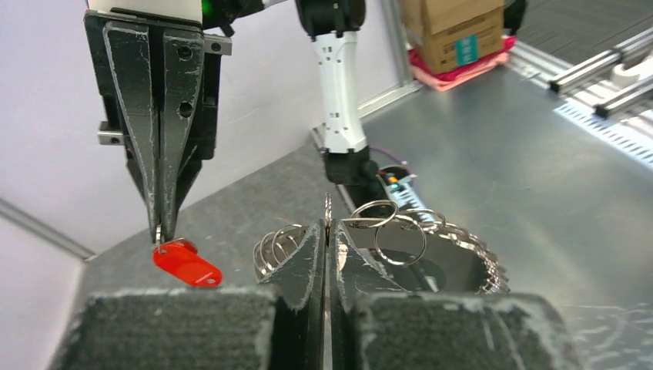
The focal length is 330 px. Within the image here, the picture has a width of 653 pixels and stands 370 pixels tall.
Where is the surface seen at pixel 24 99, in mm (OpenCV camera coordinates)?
(-617, -174, 661)

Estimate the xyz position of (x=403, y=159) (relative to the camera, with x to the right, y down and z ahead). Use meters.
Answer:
(0.159, -0.058, 0.733)

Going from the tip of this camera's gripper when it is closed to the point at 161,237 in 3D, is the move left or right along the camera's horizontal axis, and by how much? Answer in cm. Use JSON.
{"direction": "left", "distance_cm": 9.8}

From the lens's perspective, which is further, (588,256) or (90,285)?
(90,285)

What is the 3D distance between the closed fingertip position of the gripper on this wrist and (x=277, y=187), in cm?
68.5

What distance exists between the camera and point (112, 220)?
0.896 metres

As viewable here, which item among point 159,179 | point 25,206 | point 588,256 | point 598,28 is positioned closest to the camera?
point 159,179

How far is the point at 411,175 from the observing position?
69.4 cm

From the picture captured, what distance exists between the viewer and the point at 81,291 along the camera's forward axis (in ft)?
2.708

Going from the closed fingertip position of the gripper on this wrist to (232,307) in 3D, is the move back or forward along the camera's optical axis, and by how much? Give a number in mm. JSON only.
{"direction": "back", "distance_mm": 116}

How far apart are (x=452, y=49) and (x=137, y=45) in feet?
2.461

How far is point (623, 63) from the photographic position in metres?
0.680

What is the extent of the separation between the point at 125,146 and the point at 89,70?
0.594 meters

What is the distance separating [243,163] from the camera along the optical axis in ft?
3.006

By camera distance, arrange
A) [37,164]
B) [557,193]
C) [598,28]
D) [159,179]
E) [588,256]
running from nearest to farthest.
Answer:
[159,179]
[588,256]
[557,193]
[37,164]
[598,28]

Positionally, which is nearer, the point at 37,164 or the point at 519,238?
the point at 519,238

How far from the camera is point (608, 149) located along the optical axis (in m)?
0.582

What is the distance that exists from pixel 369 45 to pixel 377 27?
0.044 meters

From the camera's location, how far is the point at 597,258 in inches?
18.79

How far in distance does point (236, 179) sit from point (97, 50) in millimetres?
771

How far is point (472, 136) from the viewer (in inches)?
27.96

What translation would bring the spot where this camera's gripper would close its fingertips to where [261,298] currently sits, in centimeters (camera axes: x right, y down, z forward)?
(-0.5, -0.7, -11.5)

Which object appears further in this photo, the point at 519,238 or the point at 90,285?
the point at 90,285

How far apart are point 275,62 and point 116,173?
0.480m

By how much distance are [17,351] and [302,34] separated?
0.895m

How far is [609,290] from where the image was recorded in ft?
1.468

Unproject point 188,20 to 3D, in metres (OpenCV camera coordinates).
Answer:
(-0.085, -0.098, 0.195)
